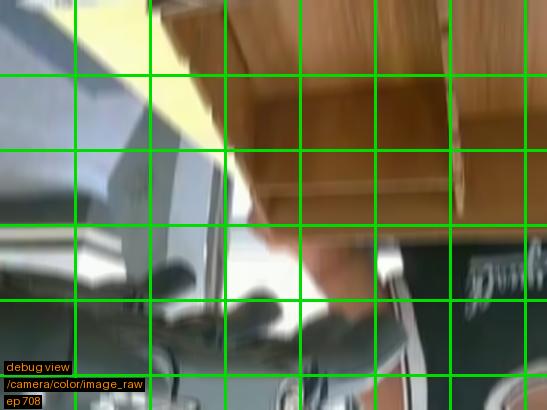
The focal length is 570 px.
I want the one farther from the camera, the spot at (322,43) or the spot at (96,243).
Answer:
the spot at (96,243)
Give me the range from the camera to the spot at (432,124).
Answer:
about 26.6cm
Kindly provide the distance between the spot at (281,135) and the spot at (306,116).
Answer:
about 1.6cm
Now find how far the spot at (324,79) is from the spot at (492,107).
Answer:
about 8.3cm
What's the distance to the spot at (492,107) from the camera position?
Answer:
about 28.1cm
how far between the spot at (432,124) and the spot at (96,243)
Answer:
about 317.9cm
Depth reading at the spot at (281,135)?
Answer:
about 28.8cm
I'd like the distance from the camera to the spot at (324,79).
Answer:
about 28.3cm
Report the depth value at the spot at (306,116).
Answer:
about 28.8cm
